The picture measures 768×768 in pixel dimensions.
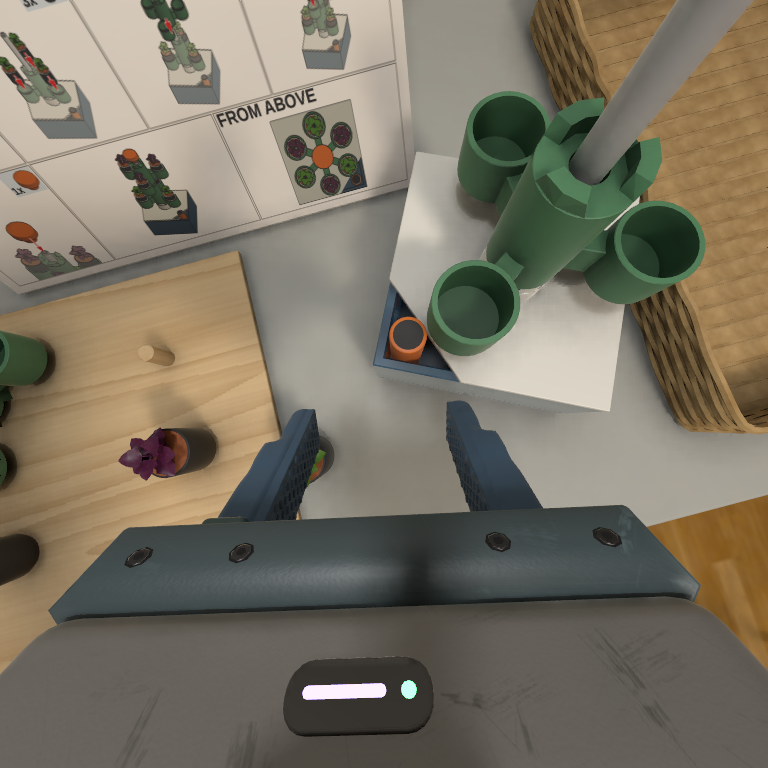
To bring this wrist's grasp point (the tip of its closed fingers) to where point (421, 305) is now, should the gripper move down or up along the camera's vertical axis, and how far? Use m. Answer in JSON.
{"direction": "up", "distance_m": 0.077}

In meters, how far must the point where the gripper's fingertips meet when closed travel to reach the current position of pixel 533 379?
0.135

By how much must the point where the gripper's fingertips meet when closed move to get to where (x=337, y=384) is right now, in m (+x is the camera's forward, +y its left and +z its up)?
(0.165, 0.044, 0.018)

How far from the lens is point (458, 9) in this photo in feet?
1.207

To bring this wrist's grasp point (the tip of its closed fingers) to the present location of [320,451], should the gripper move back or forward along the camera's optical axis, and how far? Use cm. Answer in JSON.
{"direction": "forward", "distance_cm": 10.8}

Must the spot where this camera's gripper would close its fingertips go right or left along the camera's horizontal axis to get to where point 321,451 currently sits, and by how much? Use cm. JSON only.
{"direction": "left", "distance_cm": 4.9}

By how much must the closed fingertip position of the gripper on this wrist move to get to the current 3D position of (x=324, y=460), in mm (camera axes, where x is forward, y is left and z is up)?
(112, 47, -43)

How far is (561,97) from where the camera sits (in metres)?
0.338

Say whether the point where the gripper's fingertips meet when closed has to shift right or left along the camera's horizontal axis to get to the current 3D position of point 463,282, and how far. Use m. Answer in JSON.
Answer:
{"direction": "right", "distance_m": 0.049}

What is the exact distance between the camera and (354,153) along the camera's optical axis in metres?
0.309

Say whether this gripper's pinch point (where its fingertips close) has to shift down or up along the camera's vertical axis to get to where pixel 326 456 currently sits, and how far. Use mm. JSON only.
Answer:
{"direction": "down", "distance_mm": 41}

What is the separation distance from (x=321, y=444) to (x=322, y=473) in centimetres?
2.3

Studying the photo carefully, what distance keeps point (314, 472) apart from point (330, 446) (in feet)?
0.123

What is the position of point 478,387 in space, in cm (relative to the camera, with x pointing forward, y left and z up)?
(25.5, -7.1, -0.3)

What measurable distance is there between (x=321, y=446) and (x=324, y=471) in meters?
0.023

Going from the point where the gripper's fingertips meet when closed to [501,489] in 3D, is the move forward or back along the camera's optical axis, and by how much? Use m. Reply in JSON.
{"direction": "back", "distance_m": 0.065}

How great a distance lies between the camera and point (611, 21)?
0.354m

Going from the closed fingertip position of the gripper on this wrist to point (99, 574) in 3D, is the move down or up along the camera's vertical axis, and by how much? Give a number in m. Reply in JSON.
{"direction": "down", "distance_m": 0.017}

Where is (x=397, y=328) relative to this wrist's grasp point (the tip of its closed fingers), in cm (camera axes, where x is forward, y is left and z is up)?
(6.9, -1.0, 5.7)

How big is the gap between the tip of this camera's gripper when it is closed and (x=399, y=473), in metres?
0.167
